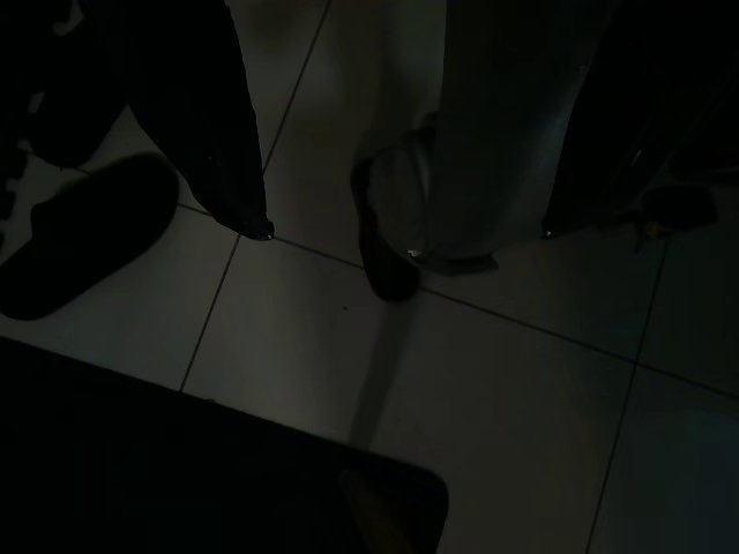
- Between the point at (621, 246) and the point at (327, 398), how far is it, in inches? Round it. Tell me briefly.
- I get 18 in.
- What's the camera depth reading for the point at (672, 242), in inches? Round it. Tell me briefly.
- About 25 in from the camera.
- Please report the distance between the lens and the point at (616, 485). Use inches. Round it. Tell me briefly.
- Around 24 in.
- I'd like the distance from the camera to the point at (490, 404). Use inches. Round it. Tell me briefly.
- Its depth is about 24 in.
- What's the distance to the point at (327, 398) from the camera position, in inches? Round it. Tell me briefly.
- Its depth is about 23 in.
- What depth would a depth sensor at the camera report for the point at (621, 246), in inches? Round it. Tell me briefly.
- Somewhere near 25 in.
